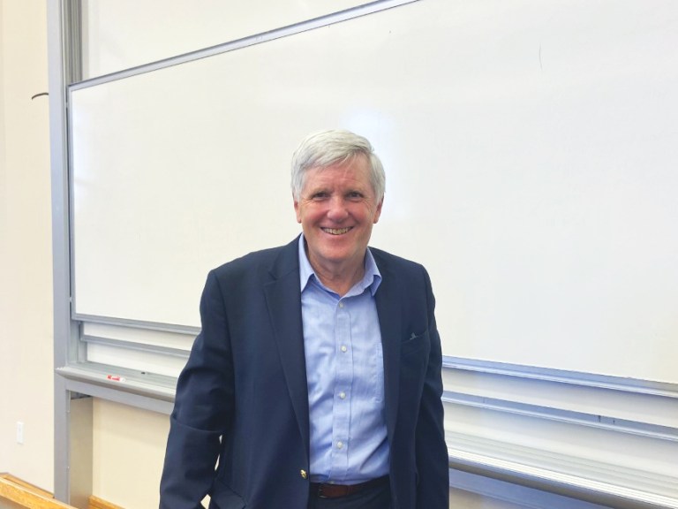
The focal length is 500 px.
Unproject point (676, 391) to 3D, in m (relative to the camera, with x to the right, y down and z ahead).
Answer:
(0.82, 0.33, 1.22)

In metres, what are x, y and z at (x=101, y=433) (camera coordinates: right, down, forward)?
(-1.21, 0.91, 2.58)

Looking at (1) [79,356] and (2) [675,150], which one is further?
(1) [79,356]

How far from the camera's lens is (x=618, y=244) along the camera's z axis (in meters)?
1.29

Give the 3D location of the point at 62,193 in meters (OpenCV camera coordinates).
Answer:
(-1.37, -0.30, 2.49)

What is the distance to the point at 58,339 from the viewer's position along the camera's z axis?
254cm

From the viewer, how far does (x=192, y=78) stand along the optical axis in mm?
2074

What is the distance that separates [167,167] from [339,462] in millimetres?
1610

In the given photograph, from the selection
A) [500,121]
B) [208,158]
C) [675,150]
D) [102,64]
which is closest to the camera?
[675,150]

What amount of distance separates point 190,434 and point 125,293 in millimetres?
1534

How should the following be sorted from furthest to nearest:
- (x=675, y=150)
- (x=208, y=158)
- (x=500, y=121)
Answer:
(x=208, y=158) > (x=500, y=121) > (x=675, y=150)

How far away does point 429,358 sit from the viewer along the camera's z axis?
1.12m

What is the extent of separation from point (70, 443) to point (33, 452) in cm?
48

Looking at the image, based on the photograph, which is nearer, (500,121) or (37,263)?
(500,121)

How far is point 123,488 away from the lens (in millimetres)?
2502

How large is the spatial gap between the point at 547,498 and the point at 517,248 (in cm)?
71

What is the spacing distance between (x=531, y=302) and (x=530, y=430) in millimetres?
372

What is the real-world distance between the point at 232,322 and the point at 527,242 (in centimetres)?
86

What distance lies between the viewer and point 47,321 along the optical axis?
2721 mm

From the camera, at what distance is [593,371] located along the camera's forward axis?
132 cm

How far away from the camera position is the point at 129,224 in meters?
2.30

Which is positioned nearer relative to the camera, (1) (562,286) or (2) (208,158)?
(1) (562,286)

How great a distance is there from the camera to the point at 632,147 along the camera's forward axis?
1.26m
